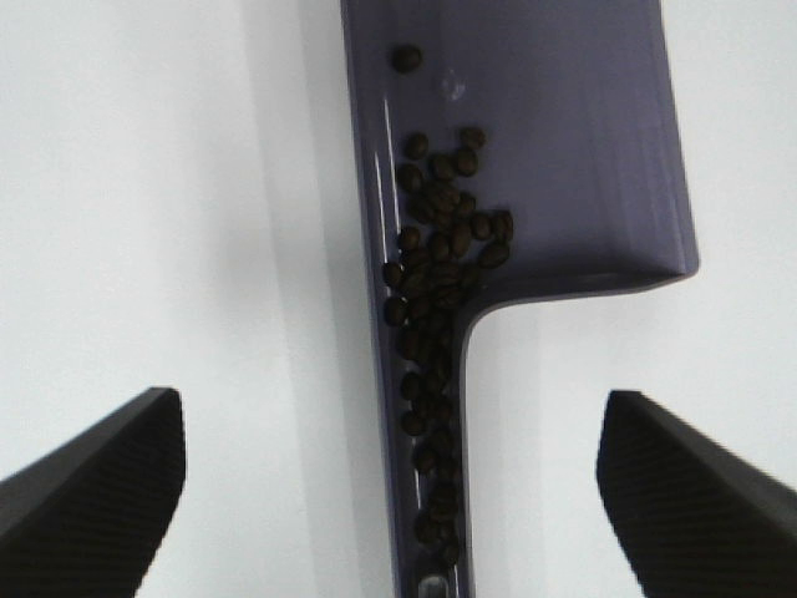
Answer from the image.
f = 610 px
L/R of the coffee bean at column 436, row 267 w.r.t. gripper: right
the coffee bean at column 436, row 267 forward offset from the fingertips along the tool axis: 4.9 in
